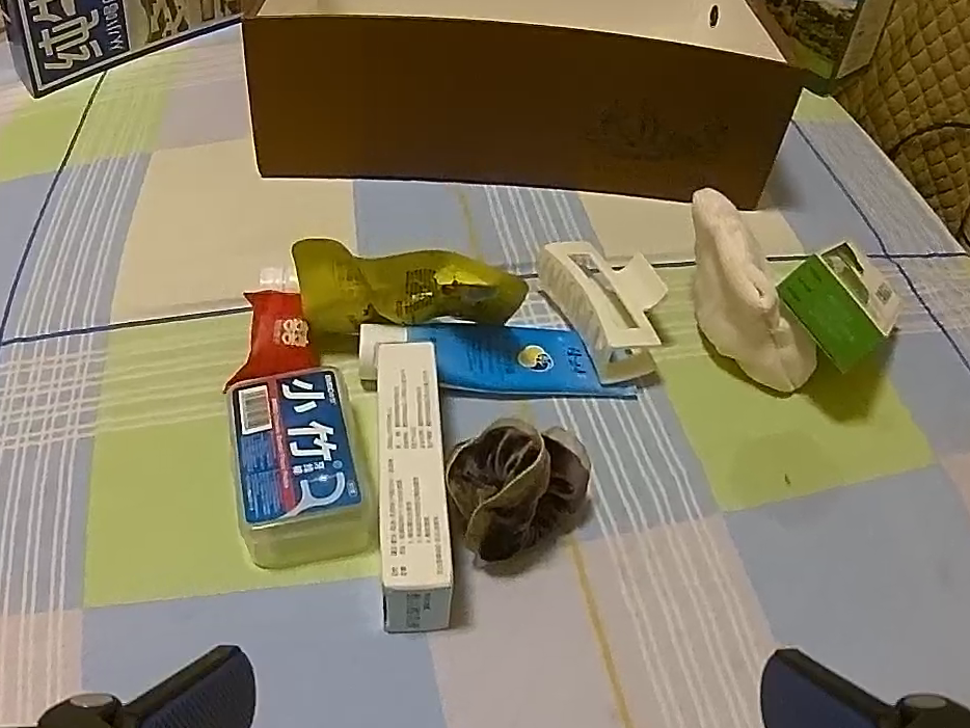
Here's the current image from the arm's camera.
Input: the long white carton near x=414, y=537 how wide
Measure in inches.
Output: Somewhere near 1.0 inches.
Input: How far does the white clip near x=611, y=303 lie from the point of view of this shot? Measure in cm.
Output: The depth is 40.7 centimetres.
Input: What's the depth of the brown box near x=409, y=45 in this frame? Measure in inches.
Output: About 15.6 inches.
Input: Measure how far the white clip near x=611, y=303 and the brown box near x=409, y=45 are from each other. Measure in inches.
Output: 7.5 inches
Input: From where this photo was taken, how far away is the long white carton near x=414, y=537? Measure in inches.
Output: The long white carton near x=414, y=537 sits about 11.9 inches away.
